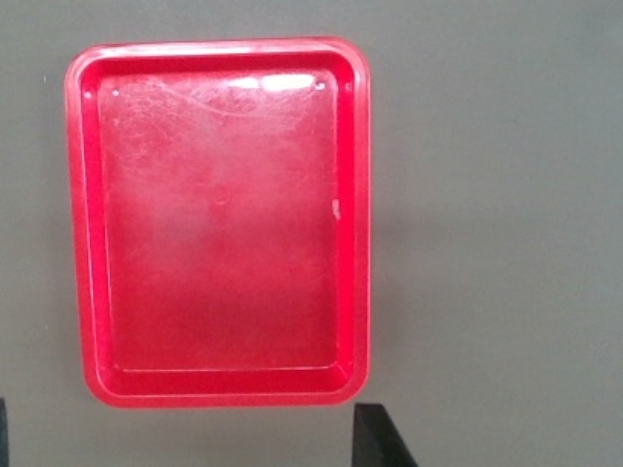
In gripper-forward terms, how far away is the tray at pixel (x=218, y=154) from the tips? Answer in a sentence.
Along the gripper's pointing direction, the tray at pixel (x=218, y=154) lies ahead of the fingertips by 39.1cm.
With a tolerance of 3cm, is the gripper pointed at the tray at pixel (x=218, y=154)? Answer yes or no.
No
